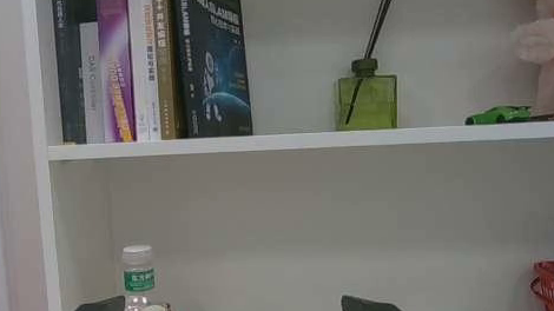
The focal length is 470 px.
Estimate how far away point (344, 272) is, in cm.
81.7
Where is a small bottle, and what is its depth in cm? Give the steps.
Position in the image: (367, 94)
Endpoints: (338, 94), (396, 94)
Span in pixels = 396 - 338 = 58 px
True span ≈ 9.1 cm
Depth = focal length × true span / span in pixels = 470 × 9.1 / 58 = 73.7 cm
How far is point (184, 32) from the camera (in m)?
0.605
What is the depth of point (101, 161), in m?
0.794
